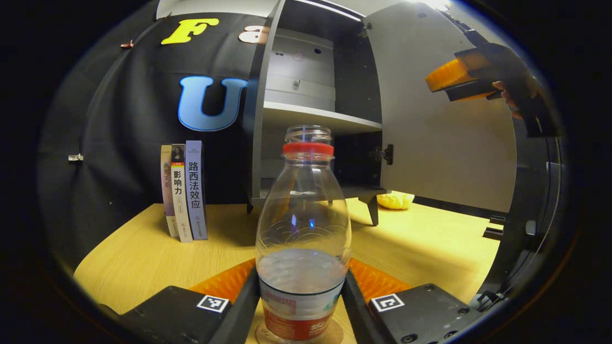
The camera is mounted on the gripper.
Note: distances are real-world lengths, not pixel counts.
Distance of point (x=238, y=87) relative to point (x=340, y=248)? No need to be exact. Don't use digits.
eight hundred forty-eight millimetres

Find the depth of point (x=340, y=248). No need to be exact. Don't use digits.
ninety-two millimetres

Find the real distance, not the image one, between point (x=172, y=136) and point (x=173, y=240). No need to be exact. Don't use digits.
five hundred seven millimetres

Which is the more faraway one, point (x=238, y=238) or point (x=238, y=87)?
point (x=238, y=87)

How far from the camera would you say point (x=173, y=240) is? No need to be exact. Don't use digits.
three hundred seventeen millimetres

What's the length of the vector from point (x=398, y=230) to point (x=238, y=238)? No need to be exact. Don't use digits.
four hundred seventy-three millimetres

